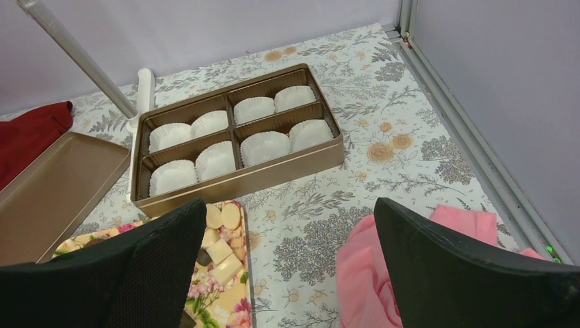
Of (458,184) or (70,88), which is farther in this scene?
(70,88)

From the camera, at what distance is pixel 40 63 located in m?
0.636

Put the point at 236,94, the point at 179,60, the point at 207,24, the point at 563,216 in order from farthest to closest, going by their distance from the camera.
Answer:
the point at 179,60
the point at 207,24
the point at 236,94
the point at 563,216

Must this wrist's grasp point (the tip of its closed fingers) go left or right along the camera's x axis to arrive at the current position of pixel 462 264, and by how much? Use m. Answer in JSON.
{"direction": "right", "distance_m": 0.044}

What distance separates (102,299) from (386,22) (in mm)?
756

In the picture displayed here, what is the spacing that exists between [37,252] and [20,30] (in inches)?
17.40

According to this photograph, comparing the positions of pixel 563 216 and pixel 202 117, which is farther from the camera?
pixel 202 117

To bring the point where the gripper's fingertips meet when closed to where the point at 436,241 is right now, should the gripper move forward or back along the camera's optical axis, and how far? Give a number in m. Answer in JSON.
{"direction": "back", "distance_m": 0.061}

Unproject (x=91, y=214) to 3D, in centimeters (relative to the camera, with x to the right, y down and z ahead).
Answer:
(-33.5, 7.9, 48.9)

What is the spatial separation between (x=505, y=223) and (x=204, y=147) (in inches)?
17.59

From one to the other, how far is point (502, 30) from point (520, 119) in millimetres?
123

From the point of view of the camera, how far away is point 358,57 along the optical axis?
0.607m

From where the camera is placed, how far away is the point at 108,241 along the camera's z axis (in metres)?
0.087

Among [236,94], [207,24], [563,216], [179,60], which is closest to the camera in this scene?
[563,216]

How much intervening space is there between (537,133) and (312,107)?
30.9cm

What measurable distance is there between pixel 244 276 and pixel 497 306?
13.79 inches

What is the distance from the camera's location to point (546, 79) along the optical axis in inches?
13.60

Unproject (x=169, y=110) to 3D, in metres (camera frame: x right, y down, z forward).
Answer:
(-0.224, -0.104, 0.538)

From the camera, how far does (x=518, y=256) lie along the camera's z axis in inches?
3.01

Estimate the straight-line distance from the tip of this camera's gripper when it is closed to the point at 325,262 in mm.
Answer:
253

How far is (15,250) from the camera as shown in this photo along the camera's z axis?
471 millimetres

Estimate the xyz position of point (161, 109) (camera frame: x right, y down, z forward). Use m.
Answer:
(-0.237, -0.104, 0.532)

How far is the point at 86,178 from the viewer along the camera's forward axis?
21.17 inches

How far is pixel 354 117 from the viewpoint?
0.512 metres

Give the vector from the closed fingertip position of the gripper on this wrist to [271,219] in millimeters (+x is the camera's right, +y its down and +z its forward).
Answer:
(-29, 57, 276)

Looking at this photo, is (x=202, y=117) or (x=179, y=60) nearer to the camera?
(x=202, y=117)

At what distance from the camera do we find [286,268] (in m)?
0.381
